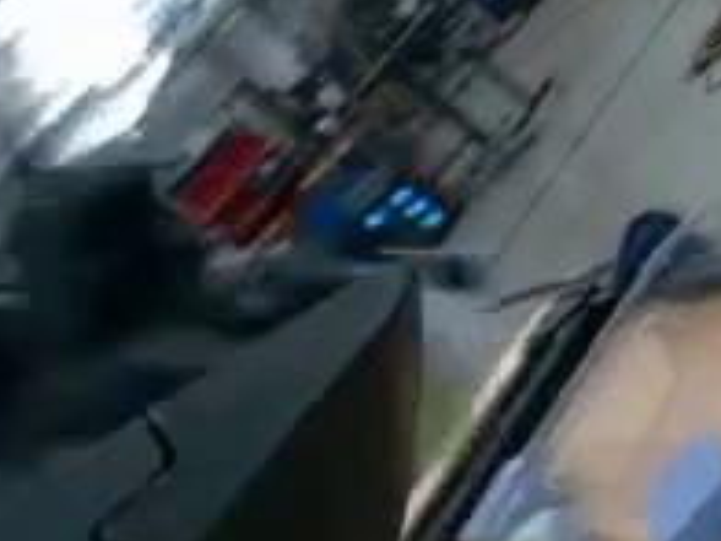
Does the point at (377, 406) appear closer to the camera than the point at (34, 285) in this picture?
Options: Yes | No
Yes
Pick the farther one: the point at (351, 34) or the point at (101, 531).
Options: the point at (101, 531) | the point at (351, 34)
the point at (351, 34)
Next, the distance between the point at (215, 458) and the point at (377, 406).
2.1 cm
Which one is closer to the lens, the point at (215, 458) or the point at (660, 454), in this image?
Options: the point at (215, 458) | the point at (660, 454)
the point at (215, 458)
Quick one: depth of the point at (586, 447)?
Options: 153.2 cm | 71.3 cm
71.3 cm
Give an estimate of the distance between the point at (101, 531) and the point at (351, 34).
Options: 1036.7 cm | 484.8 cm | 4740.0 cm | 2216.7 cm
484.8 cm
